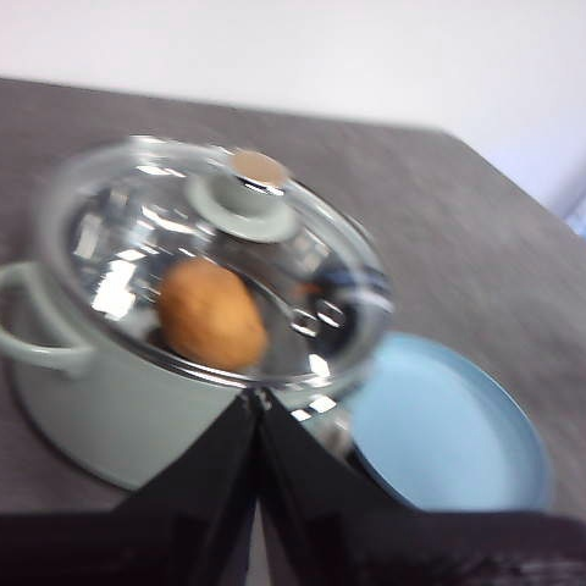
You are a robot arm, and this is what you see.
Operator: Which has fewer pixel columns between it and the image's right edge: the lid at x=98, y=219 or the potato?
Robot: The potato
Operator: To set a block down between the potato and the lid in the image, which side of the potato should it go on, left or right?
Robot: Left
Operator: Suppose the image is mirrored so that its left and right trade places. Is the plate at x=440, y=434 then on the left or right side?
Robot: Left
